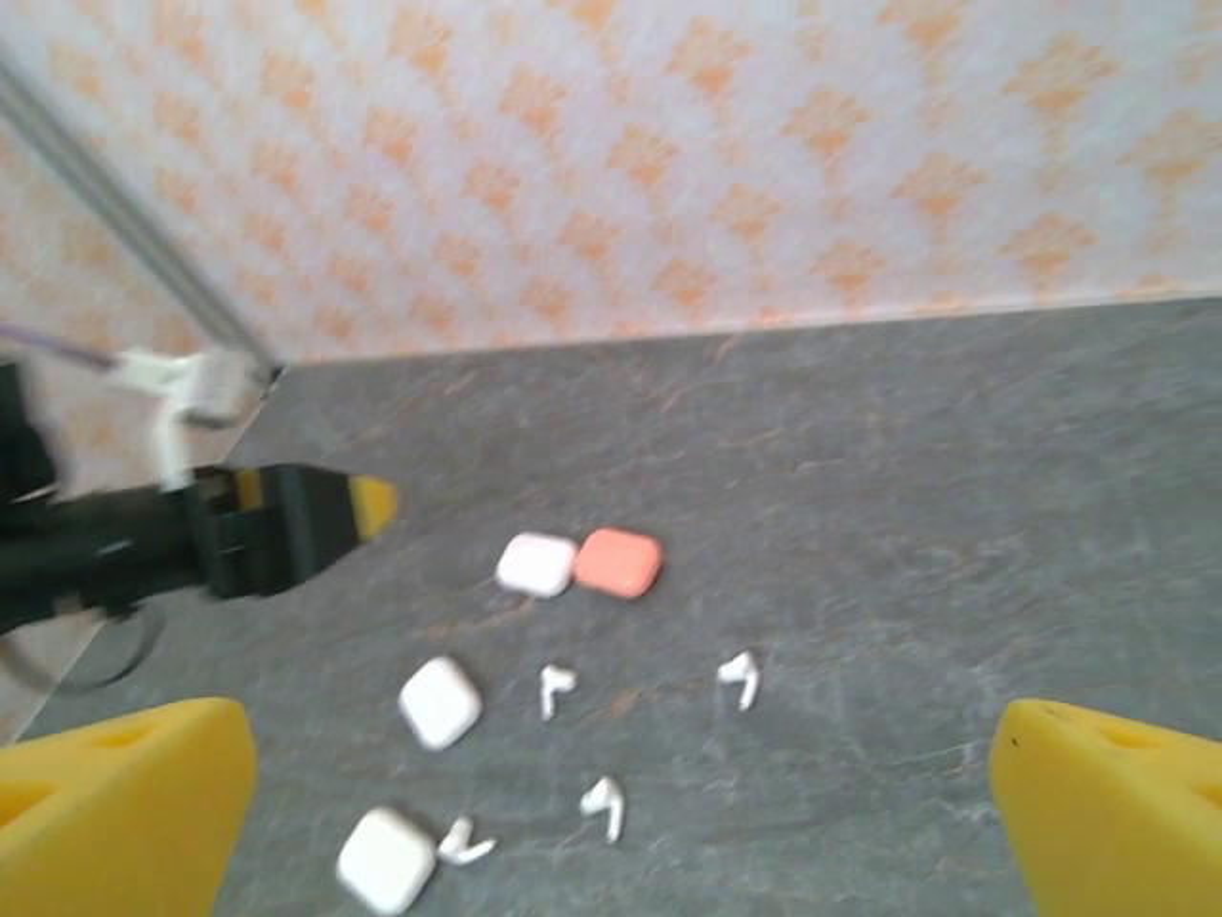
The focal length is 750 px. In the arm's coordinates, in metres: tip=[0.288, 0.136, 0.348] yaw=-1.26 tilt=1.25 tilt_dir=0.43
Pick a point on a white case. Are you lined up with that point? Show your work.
White case: at (537, 564)
Spot straight below the gripper: below the image
Offset right in the image ~ -0.174 m
Offset up in the image ~ 0.278 m
Image right, in the arm's axes = (cos(yaw), sin(yaw)) = (cos(-1.26), sin(-1.26)) = (0.306, -0.952)
Image up, in the arm's axes = (-sin(yaw), cos(yaw)) = (0.952, 0.306)
Move = offset right * image right + offset up * image up = -0.174 * (0.306, -0.952) + 0.278 * (0.952, 0.306) = (0.211, 0.251) m
New position = tip + move = (0.288, 0.136) + (0.211, 0.251) = (0.499, 0.387) m
Distance to move = sqrt(0.211**2 + 0.251**2) = 0.328 m
Lined up (within 0.02 m)? 0.328 >= 0.02, so no
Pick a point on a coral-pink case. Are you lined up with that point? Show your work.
Coral-pink case: at (617, 562)
Spot straight below the gripper: below the image
Offset right in the image ~ -0.114 m
Offset up in the image ~ 0.264 m
Image right, in the arm's axes = (cos(yaw), sin(yaw)) = (cos(-1.26), sin(-1.26)) = (0.306, -0.952)
Image up, in the arm's axes = (-sin(yaw), cos(yaw)) = (0.952, 0.306)
Move = offset right * image right + offset up * image up = -0.114 * (0.306, -0.952) + 0.264 * (0.952, 0.306) = (0.216, 0.189) m
New position = tip + move = (0.288, 0.136) + (0.216, 0.189) = (0.504, 0.325) m
Distance to move = sqrt(0.216**2 + 0.189**2) = 0.287 m
Lined up (within 0.02 m)? 0.287 >= 0.02, so no
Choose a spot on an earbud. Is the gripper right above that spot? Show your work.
Earbud: at (459, 839)
Spot straight below the gripper: below the image
Offset right in the image ~ -0.217 m
Offset up in the image ~ 0.101 m
Image right, in the arm's axes = (cos(yaw), sin(yaw)) = (cos(-1.26), sin(-1.26)) = (0.306, -0.952)
Image up, in the arm's axes = (-sin(yaw), cos(yaw)) = (0.952, 0.306)
Move = offset right * image right + offset up * image up = -0.217 * (0.306, -0.952) + 0.101 * (0.952, 0.306) = (0.030, 0.237) m
New position = tip + move = (0.288, 0.136) + (0.030, 0.237) = (0.318, 0.373) m
Distance to move = sqrt(0.030**2 + 0.237**2) = 0.239 m
Lined up (within 0.02 m)? 0.239 >= 0.02, so no
